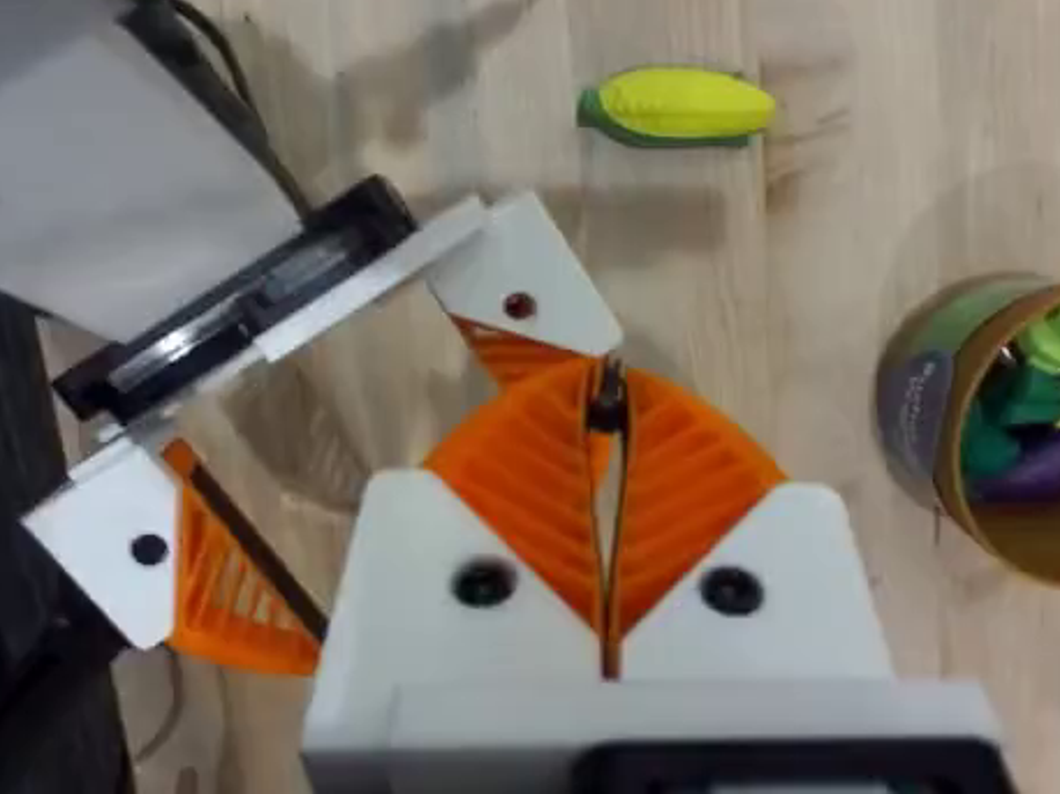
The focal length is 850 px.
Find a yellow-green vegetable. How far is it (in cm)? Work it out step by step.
Pixel: (681, 103)
Edge pixels: (577, 107), (774, 107)
Size in pixels = 774 - 577 = 197 px
Actual size ~ 9.2 cm
Depth = focal length * actual size / size in pixels = 850 * 9.2 / 197 = 39.7 cm
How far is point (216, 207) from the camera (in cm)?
19.4
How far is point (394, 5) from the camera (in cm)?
38.9
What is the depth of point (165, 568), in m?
0.245
